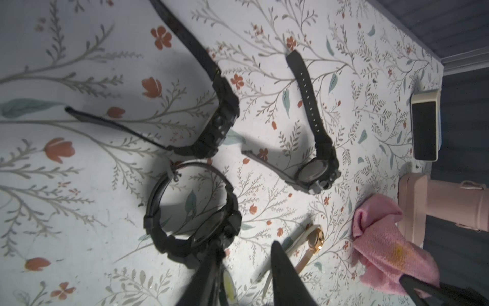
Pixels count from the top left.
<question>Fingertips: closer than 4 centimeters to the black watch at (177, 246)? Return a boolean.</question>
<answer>false</answer>
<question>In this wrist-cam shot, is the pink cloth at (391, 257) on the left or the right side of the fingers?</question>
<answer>right</answer>
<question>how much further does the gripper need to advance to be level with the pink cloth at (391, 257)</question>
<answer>10 centimeters</answer>
